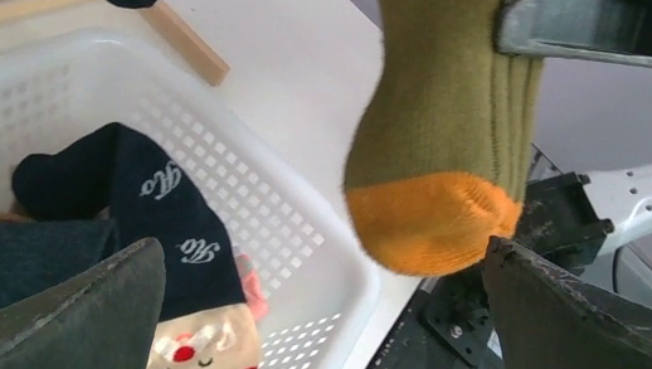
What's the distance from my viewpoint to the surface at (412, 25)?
18.0 centimeters

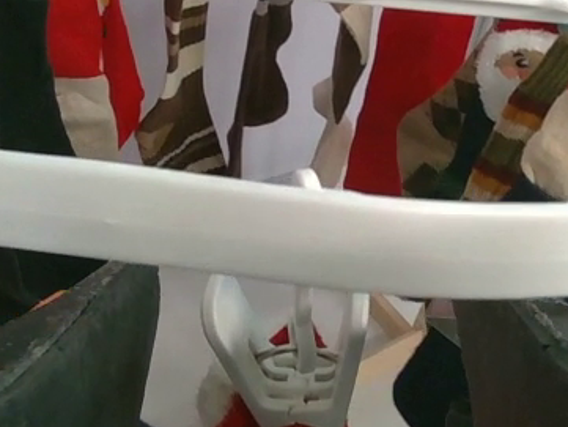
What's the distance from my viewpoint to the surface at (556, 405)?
8.6 centimeters

